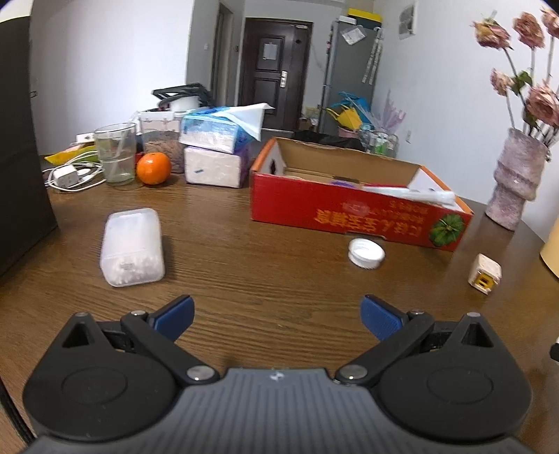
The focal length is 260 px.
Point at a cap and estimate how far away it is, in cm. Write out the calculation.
Pixel: (366, 253)
Opposite edges: (348, 245), (382, 262)
Apparent size = sqrt((382 - 348)^2 + (262 - 245)^2) = 38 px
Actual size ≈ 4.5 cm
Distance = focal length * actual size / apparent size = 260 * 4.5 / 38 = 30.8 cm
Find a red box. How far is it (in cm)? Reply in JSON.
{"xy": [349, 213], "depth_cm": 33.1}
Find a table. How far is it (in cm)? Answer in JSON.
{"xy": [265, 244], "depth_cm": 31.6}
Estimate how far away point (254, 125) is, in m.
0.449
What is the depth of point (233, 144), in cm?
39.8
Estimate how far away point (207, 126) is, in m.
0.389
